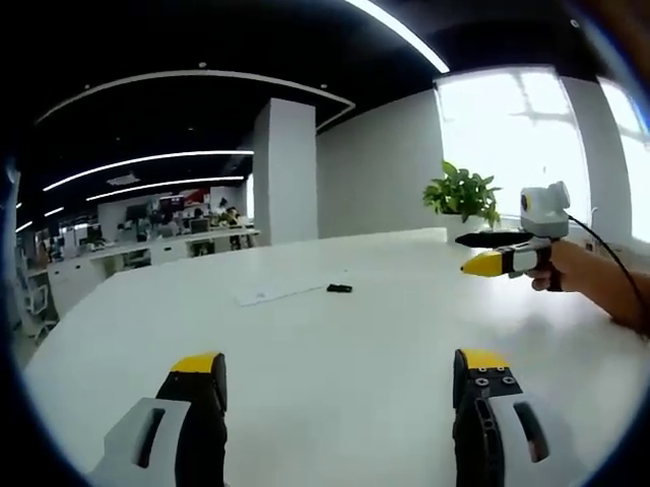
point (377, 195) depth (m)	2.8
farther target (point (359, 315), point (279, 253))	point (279, 253)
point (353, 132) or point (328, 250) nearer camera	point (328, 250)
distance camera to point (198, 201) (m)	4.3
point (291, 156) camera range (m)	2.7
